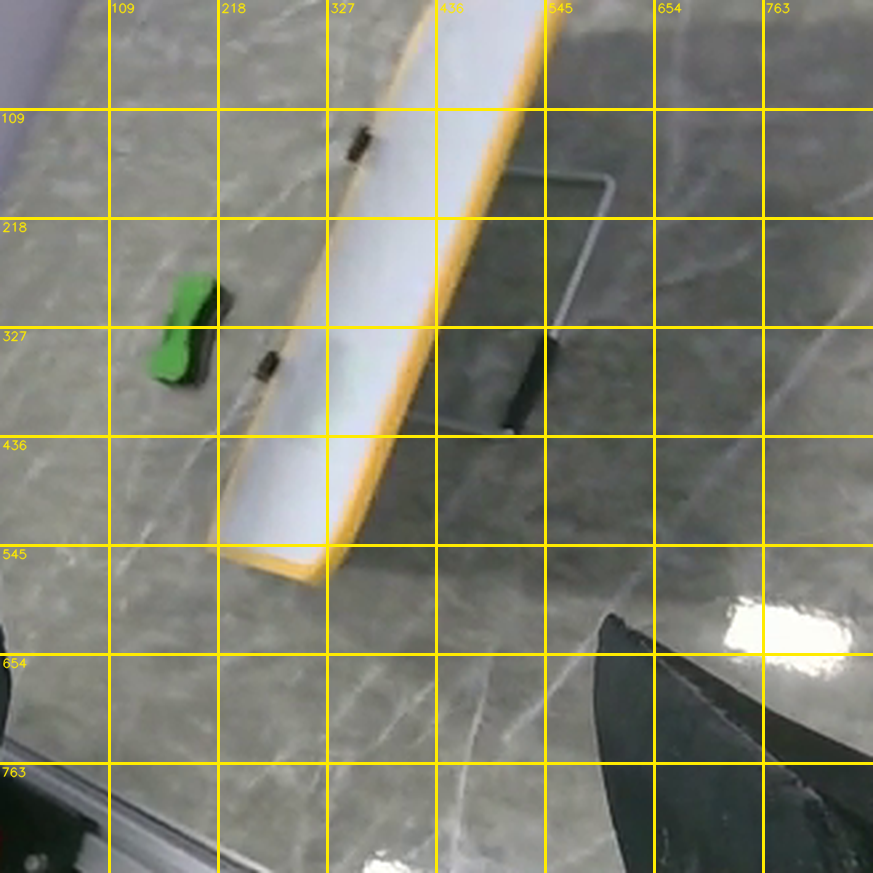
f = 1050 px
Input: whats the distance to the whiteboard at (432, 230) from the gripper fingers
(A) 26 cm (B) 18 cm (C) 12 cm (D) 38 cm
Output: (A)
